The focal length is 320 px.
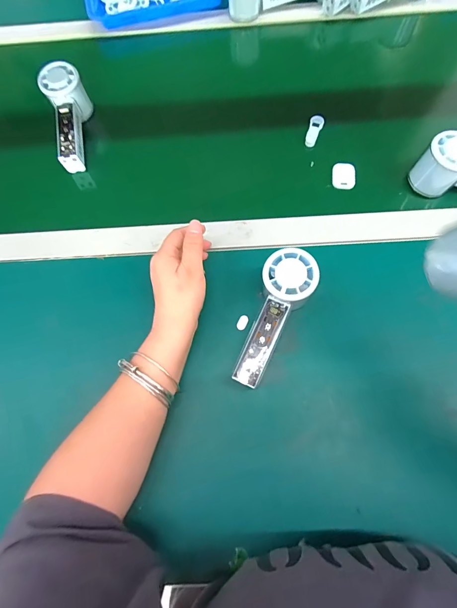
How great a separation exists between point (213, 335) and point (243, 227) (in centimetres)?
15.1

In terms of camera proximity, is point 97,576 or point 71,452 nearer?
point 97,576

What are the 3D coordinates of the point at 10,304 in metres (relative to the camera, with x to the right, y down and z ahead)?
(-0.280, 0.000, 0.413)

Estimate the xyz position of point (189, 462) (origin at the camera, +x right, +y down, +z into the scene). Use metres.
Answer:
(-0.040, 0.162, 0.329)

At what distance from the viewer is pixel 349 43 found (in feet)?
1.940

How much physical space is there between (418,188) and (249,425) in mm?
377

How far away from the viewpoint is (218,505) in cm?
32.1

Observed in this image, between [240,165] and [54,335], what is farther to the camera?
[240,165]

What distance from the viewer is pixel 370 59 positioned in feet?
1.998

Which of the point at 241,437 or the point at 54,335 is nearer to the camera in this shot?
the point at 241,437

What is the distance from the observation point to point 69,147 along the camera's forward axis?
450 millimetres

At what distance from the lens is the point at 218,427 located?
348 millimetres

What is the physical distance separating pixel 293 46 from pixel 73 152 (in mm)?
461

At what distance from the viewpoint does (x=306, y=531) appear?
0.317m

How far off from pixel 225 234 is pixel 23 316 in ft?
0.920

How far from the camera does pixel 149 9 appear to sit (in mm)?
572

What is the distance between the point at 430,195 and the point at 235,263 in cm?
27.8

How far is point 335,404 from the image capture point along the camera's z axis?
0.360 metres

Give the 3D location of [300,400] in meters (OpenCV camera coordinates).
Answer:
(0.080, 0.108, 0.362)

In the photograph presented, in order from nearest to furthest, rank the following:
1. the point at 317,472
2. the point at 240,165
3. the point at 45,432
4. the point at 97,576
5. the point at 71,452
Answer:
the point at 97,576, the point at 71,452, the point at 317,472, the point at 45,432, the point at 240,165

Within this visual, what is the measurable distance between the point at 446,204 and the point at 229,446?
0.420 m

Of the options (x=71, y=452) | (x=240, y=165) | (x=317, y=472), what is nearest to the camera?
(x=71, y=452)

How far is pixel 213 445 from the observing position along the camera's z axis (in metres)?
0.341
